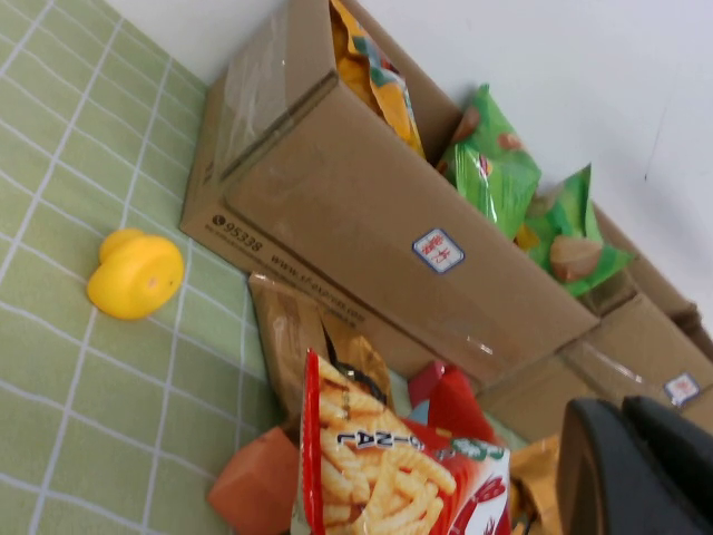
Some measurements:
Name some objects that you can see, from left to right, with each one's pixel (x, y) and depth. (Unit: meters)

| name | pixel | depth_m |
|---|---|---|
| yellow rubber duck | [138, 272] | 0.334 |
| orange block | [255, 492] | 0.316 |
| brown snack bag | [291, 322] | 0.440 |
| cardboard box | [294, 180] | 0.410 |
| orange snack bag | [361, 65] | 0.466 |
| red package | [420, 387] | 0.532 |
| green snack bag | [486, 159] | 0.511 |
| brown snack bag | [533, 468] | 0.554 |
| green snack bag | [569, 244] | 0.541 |
| cardboard box | [635, 349] | 0.609 |

